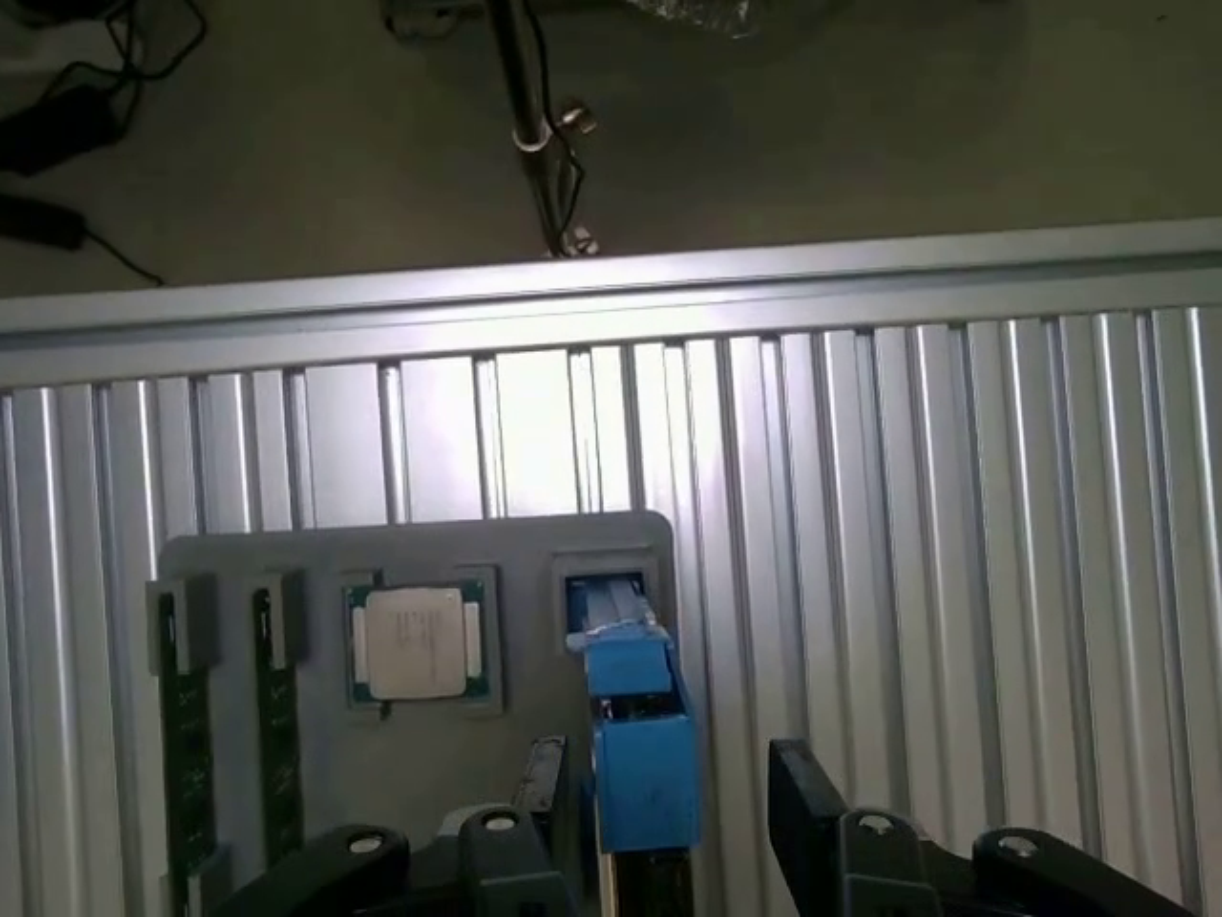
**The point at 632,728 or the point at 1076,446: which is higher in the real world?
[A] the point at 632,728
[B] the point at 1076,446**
A

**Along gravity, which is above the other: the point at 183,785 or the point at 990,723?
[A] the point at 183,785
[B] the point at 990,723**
A

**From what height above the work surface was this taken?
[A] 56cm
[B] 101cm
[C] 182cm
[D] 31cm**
D

